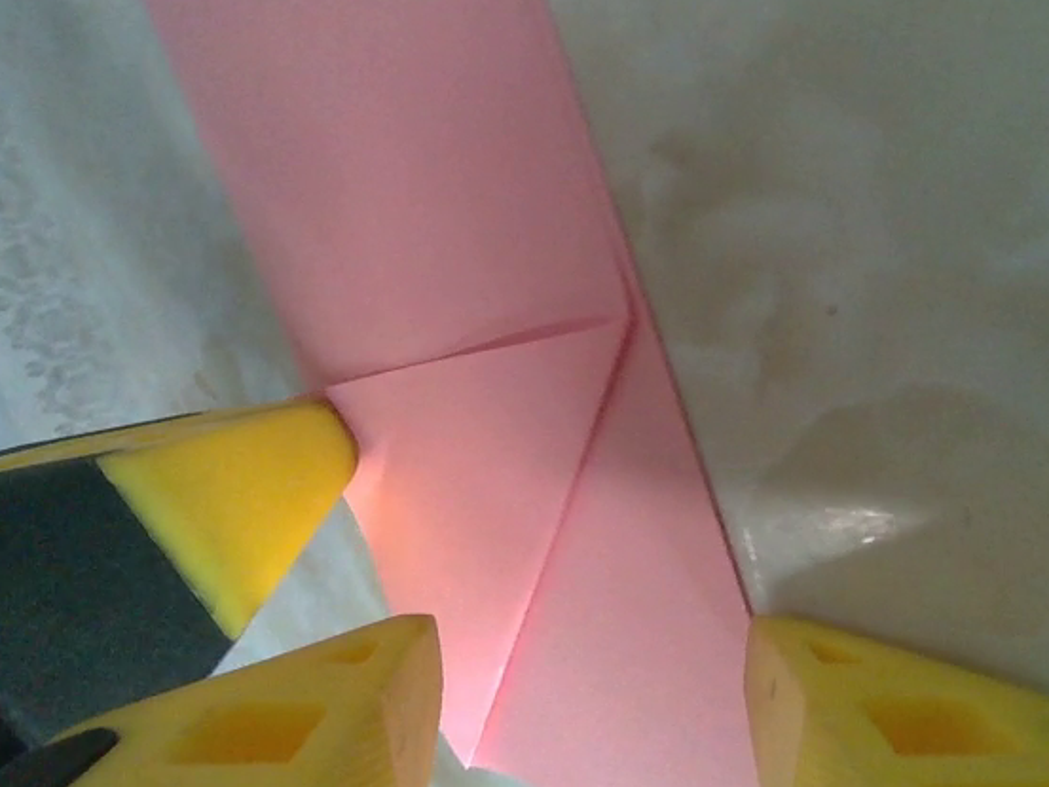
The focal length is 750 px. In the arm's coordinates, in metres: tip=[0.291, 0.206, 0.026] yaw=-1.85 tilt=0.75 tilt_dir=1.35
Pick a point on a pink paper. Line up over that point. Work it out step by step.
Pink paper: pixel (365, 54)
Going straight down, the gripper lands at: (673, 584)
Error right in the image ≈ -0.058 m
Error up in the image ≈ 0.065 m
Image right, in the arm's axes = (cos(yaw), sin(yaw)) = (cos(-1.85), sin(-1.85)) = (-0.276, -0.961)
Image up, in the arm's axes = (-sin(yaw), cos(yaw)) = (0.961, -0.276)
Move = error right × image right + error up × image up = -0.058 × (-0.276, -0.961) + 0.065 × (0.961, -0.276) = (0.078, 0.038) m
New position = tip + move = (0.291, 0.206) + (0.078, 0.038) = (0.369, 0.244) m
Length of the move = √(0.078² + 0.038²) = 0.087 m
Lined up before the move (within 0.02 m)? 0.087 ≥ 0.02, so no
